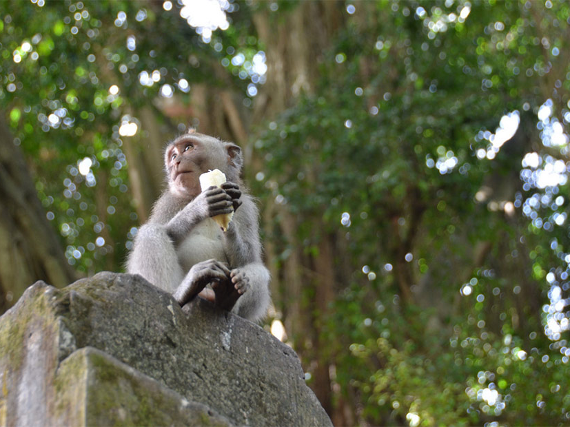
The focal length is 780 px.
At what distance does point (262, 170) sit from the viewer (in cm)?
1011

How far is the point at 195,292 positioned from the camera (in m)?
3.30

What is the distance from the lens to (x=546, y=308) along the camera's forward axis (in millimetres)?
10708

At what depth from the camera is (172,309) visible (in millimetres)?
3058

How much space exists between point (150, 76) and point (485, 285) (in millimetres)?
5381

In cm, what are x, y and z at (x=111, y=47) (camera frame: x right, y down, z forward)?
(-210, -200, 947)

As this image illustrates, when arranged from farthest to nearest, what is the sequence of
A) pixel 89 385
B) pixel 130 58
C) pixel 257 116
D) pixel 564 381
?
1. pixel 257 116
2. pixel 130 58
3. pixel 564 381
4. pixel 89 385

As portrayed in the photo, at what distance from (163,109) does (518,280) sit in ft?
19.4

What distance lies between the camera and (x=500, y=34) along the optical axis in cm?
1124

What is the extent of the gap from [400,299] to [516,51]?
12.6ft

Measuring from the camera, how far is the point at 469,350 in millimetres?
8502

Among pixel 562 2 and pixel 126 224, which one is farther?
pixel 126 224

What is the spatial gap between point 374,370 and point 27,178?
4.75 metres

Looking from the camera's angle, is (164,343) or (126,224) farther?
(126,224)

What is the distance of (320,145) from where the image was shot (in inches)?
362

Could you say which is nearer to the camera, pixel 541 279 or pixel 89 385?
pixel 89 385

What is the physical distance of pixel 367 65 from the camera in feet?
34.3

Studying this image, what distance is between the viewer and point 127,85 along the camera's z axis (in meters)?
9.27

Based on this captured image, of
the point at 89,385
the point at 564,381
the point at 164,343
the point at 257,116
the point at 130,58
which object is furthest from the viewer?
the point at 257,116

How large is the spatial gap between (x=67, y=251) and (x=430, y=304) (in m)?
5.16

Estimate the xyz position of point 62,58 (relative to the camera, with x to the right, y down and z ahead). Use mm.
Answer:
(-2500, -1738, 8812)

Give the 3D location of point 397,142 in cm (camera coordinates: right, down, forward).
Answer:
(125, -79, 870)

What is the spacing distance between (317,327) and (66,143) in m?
3.87
